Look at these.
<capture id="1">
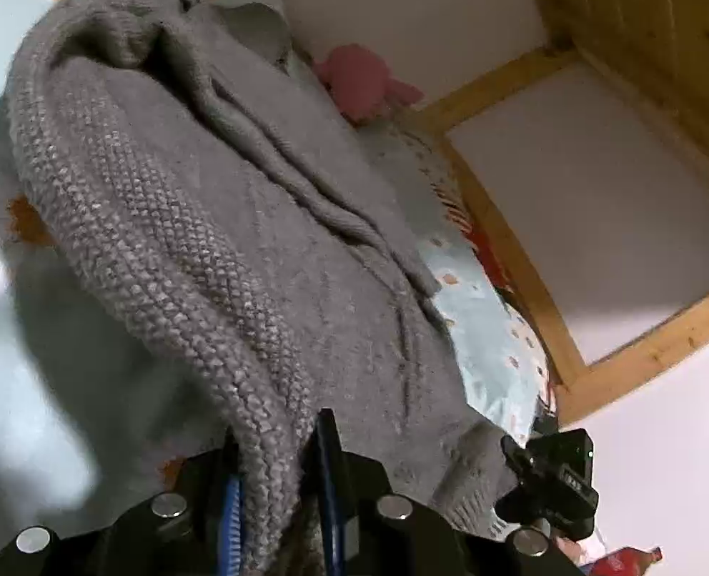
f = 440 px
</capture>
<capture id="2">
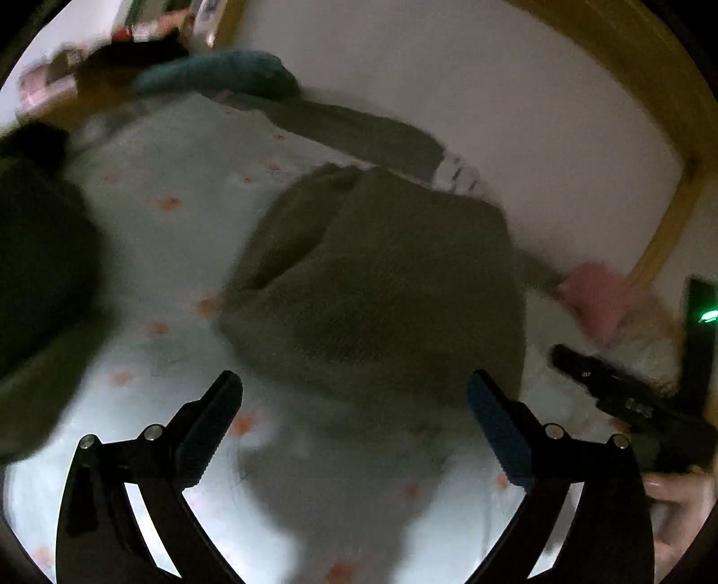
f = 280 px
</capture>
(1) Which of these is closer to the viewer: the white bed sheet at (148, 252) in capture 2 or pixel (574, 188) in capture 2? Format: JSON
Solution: {"value": "white bed sheet at (148, 252) in capture 2"}
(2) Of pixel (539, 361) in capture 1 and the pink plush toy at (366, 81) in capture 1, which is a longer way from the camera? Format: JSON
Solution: {"value": "pink plush toy at (366, 81) in capture 1"}
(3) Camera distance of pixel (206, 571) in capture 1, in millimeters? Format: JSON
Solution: {"value_mm": 60}
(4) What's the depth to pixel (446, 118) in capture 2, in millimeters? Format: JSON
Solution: {"value_mm": 650}
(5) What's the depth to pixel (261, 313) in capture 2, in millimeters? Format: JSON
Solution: {"value_mm": 236}
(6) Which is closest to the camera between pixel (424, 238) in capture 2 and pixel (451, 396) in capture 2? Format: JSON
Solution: {"value": "pixel (451, 396) in capture 2"}
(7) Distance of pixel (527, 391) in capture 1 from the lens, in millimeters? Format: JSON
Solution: {"value_mm": 675}
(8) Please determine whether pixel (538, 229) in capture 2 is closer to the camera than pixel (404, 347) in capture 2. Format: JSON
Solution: {"value": false}
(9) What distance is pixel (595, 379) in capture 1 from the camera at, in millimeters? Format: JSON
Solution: {"value_mm": 943}
